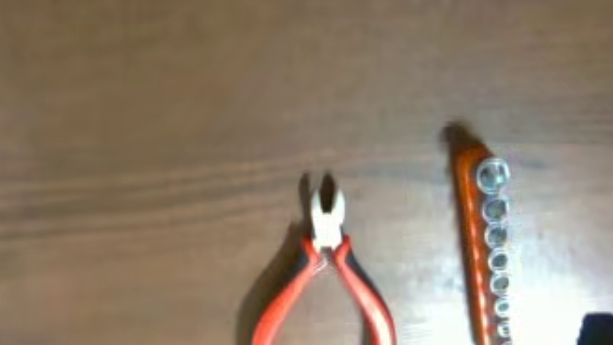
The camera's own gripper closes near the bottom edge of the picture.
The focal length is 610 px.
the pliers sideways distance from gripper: Right: 21 mm
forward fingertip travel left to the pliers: 174 mm
